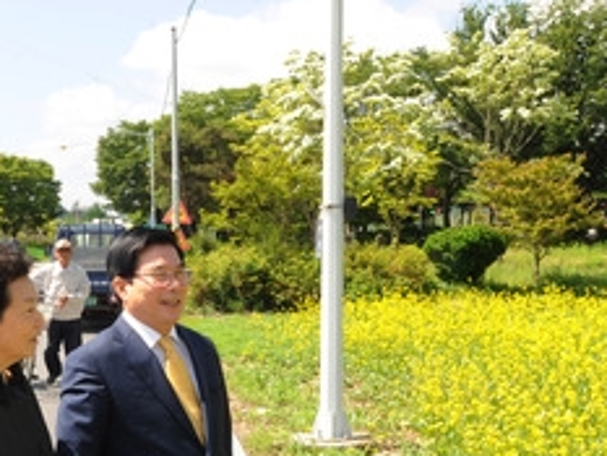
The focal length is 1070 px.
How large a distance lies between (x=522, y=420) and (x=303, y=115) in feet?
104

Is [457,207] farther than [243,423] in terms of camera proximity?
Yes

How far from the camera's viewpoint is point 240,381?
11.9 m

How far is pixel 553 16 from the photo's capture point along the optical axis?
2133 inches

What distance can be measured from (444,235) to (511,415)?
2169 centimetres

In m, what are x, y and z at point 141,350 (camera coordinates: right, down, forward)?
(-0.48, 0.36, 3.12)

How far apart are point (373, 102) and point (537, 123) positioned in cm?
1010

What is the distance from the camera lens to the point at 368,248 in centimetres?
2540

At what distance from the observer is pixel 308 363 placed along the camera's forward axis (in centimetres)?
1320

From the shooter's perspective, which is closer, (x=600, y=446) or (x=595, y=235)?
(x=600, y=446)

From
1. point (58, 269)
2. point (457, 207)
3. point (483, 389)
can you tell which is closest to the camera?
point (483, 389)

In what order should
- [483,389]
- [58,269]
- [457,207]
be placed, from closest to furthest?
[483,389]
[58,269]
[457,207]

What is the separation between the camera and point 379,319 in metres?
15.4

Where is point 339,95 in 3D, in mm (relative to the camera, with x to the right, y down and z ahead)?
(275, -1059, 8779)

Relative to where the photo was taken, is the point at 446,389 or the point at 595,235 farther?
the point at 595,235

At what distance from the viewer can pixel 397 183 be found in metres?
35.5

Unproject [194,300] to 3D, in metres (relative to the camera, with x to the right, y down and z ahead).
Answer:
(-2.37, 1.58, 22.98)

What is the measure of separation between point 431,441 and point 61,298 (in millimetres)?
4401

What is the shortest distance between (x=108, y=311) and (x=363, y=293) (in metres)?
5.95

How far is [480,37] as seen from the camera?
174 ft

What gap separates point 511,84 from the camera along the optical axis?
47510mm

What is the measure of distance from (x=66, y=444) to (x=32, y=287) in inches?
18.7

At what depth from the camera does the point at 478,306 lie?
1748 cm
